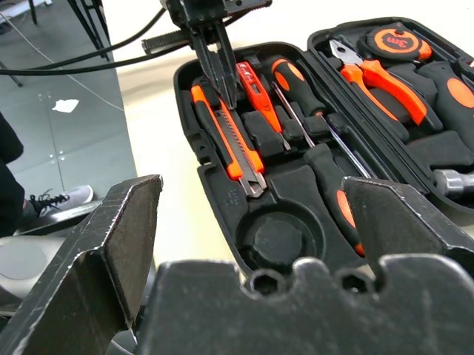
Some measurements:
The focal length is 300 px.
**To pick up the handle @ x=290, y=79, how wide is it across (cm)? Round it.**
2 centimeters wide.

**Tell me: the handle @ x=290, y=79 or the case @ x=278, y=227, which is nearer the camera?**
The closer one is the case.

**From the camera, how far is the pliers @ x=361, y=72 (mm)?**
Somewhere near 277 millimeters.

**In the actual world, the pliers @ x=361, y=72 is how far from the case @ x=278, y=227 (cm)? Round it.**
About 18 centimeters apart.

